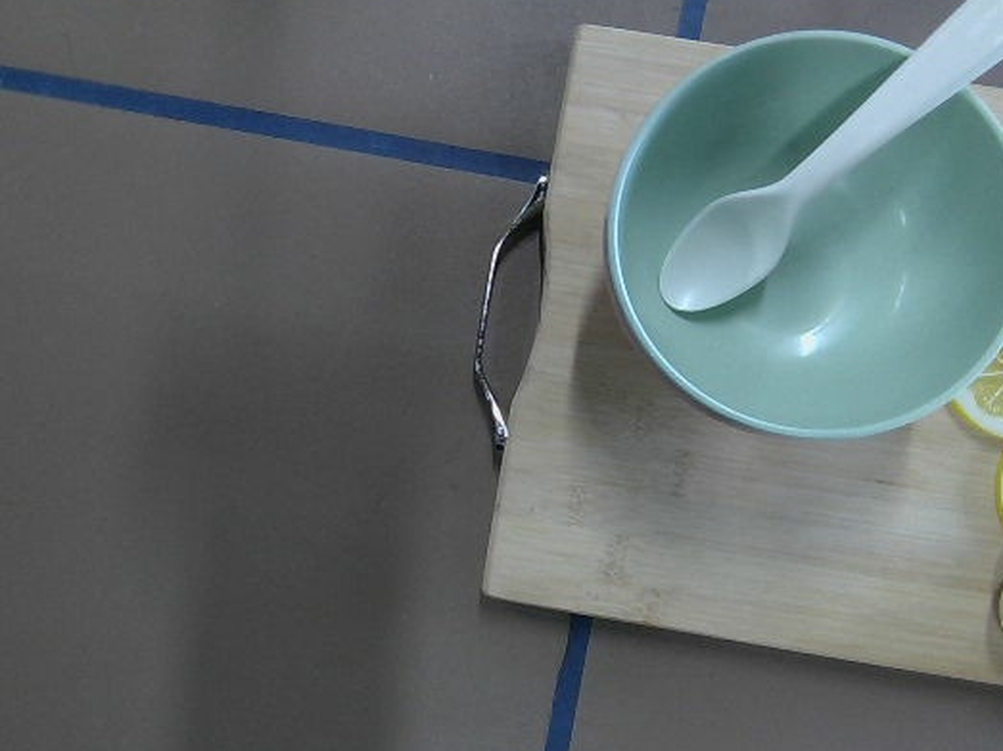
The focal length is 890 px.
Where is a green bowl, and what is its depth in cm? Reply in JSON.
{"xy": [888, 303], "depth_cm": 32.7}
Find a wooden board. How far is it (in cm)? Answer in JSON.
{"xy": [647, 510], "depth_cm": 35.8}
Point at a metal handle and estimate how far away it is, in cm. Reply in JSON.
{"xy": [526, 221], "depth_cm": 37.3}
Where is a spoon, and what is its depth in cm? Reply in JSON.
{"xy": [731, 246], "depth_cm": 32.6}
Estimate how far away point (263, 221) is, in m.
0.375
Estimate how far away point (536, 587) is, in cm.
35.8
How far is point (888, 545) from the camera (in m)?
0.359
